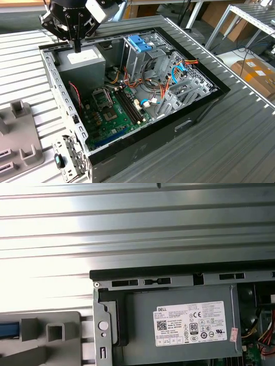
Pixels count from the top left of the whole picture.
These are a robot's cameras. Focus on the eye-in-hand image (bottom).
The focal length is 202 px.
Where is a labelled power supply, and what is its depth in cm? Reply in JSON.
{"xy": [180, 329], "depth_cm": 21.6}
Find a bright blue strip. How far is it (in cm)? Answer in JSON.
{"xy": [7, 329], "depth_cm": 30.1}
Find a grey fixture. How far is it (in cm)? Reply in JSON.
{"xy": [53, 349], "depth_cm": 36.1}
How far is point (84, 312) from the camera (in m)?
0.370
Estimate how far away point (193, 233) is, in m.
0.383
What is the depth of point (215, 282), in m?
0.210
